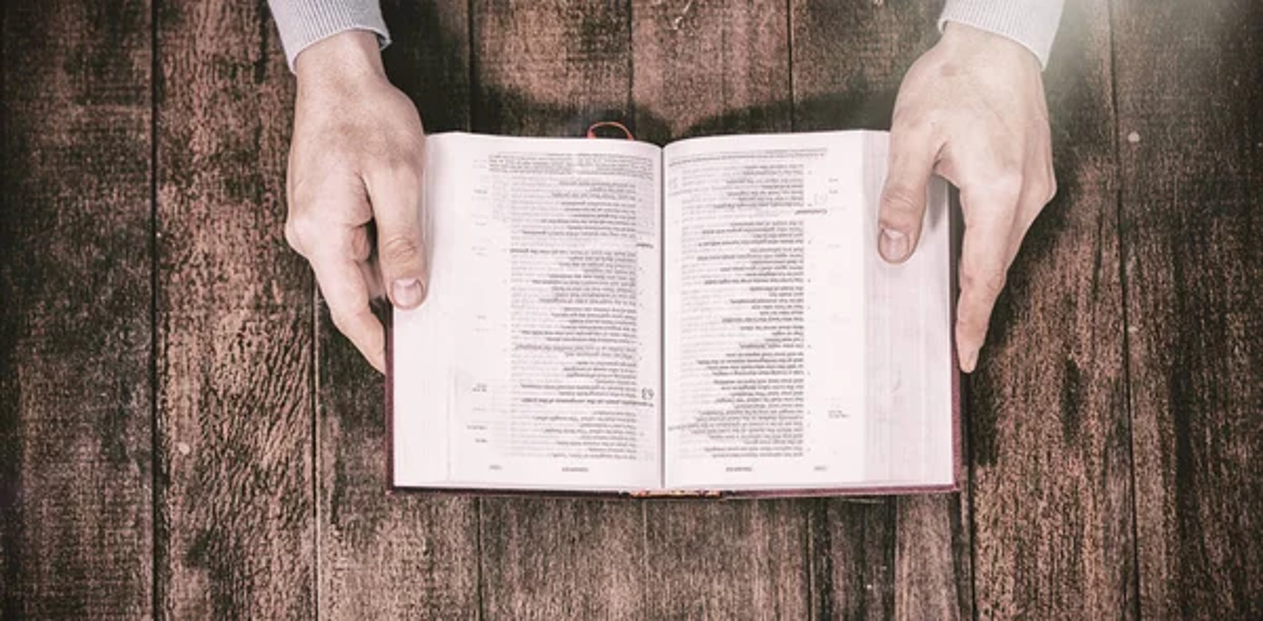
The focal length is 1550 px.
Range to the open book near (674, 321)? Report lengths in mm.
I'd estimate 895 mm.
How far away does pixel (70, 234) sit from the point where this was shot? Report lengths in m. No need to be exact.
Pixel (70, 234) sits about 0.95 m away.
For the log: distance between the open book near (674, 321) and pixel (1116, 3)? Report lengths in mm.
Looks like 336 mm.
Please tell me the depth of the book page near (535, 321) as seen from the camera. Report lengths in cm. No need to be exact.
Looks like 89 cm.
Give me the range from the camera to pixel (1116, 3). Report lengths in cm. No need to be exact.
Estimated at 95 cm.
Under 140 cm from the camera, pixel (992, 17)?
Yes.
